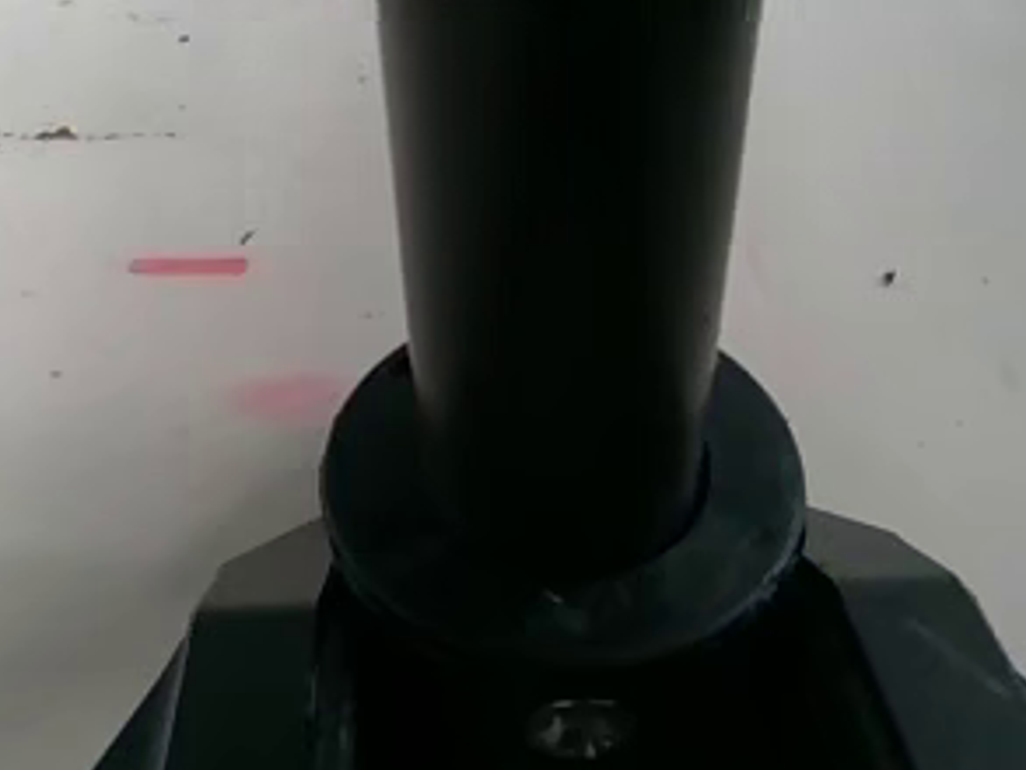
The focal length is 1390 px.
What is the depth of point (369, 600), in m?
0.075
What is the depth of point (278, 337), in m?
0.125
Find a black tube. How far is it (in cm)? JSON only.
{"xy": [579, 236], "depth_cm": 6.0}
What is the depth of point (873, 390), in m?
0.119
